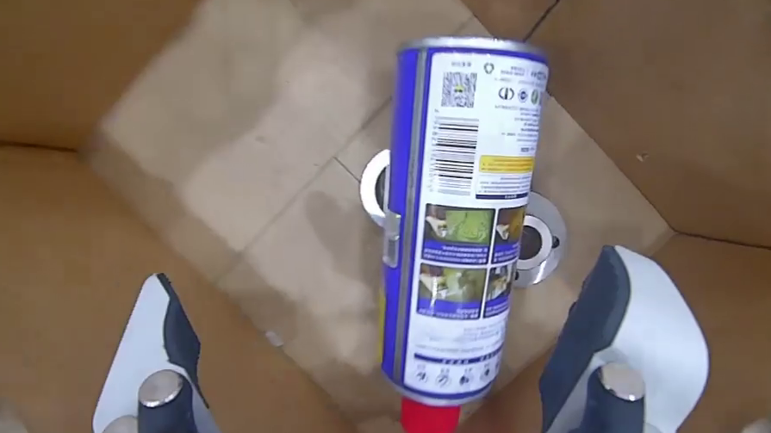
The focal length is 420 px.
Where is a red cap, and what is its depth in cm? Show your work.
Position in the image: (429, 417)
Endpoints: (400, 418), (456, 427)
Apparent size = √((456 − 400)² + (427 − 418)²) = 57 px
Actual size ≈ 2.9 cm
Distance = focal length × actual size / apparent size = 420 × 2.9 / 57 = 21.4 cm
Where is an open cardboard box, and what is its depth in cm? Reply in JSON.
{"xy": [11, 59], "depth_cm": 16.4}
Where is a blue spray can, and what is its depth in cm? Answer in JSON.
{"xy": [464, 191], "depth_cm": 17.1}
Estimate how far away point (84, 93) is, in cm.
21.5
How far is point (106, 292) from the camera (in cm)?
19.6
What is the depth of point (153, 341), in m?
0.09
